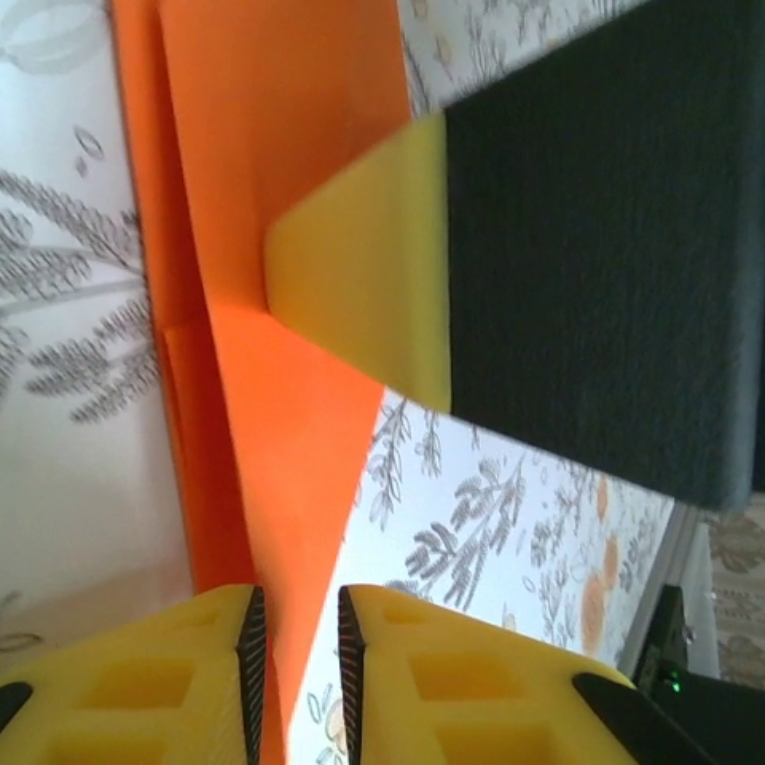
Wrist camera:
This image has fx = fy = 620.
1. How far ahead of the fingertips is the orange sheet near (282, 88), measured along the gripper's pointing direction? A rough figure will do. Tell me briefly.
About 6 cm, forward only.
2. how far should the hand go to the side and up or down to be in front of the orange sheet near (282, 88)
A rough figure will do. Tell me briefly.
Correction is 0 cm left and 7 cm up.
